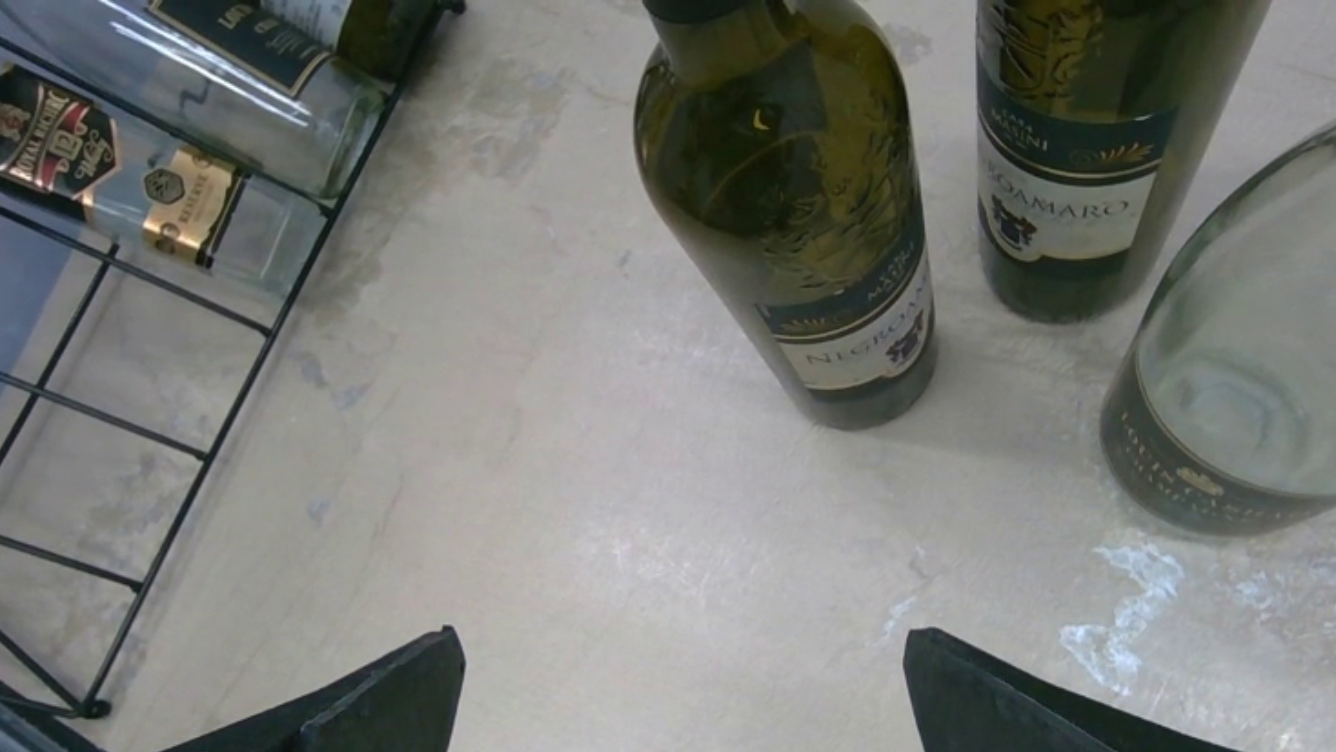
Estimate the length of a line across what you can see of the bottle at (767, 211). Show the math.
Real size ≈ 7.2 cm
Edge pixels: (668, 223), (918, 194)
Size in pixels = √((918 − 668)² + (223 − 194)²) = 252 px
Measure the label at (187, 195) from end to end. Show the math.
Real size ≈ 6.0 cm
Edge pixels: (164, 254), (204, 156)
Size in pixels = √((204 − 164)² + (254 − 156)²) = 106 px
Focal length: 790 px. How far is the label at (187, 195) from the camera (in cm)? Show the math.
Depth = focal length × real size ÷ size in pixels = 790 × 6.0 ÷ 106 = 44.7 cm
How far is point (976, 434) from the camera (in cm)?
35.3
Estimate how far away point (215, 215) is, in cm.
44.7
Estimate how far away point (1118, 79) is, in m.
0.205
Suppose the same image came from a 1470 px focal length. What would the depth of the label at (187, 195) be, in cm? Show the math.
Depth = focal length × real size ÷ size in pixels = 1470 × 6.0 ÷ 106 = 83.2 cm
